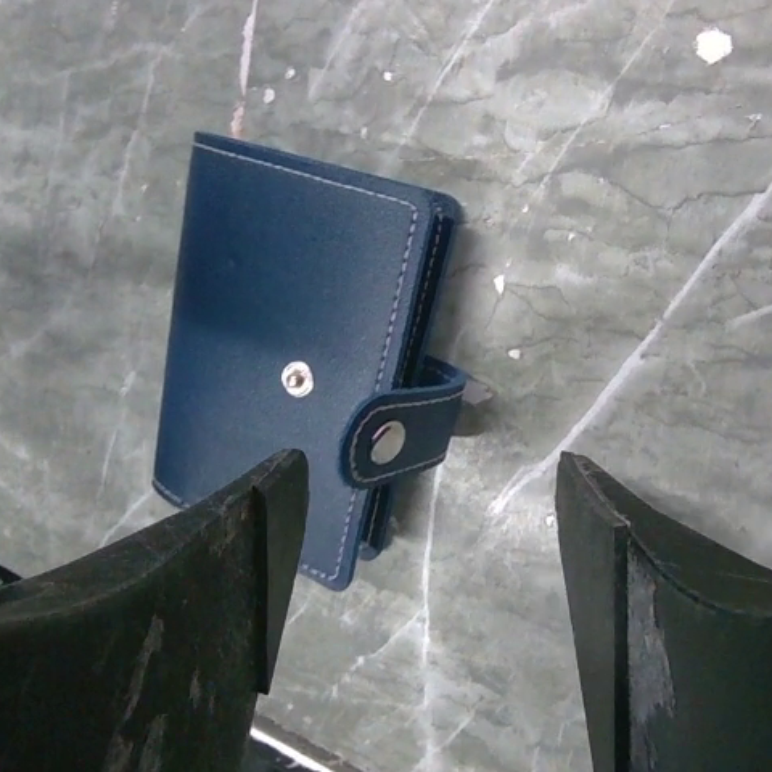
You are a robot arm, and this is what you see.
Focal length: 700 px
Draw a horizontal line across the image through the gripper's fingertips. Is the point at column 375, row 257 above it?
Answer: Yep.
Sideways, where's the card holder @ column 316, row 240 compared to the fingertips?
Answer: It comes to 1.1 inches to the left.
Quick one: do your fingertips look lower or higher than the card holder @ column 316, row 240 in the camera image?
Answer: In the camera image, the fingertips appear lower than the card holder @ column 316, row 240.
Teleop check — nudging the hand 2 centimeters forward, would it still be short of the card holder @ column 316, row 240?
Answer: yep
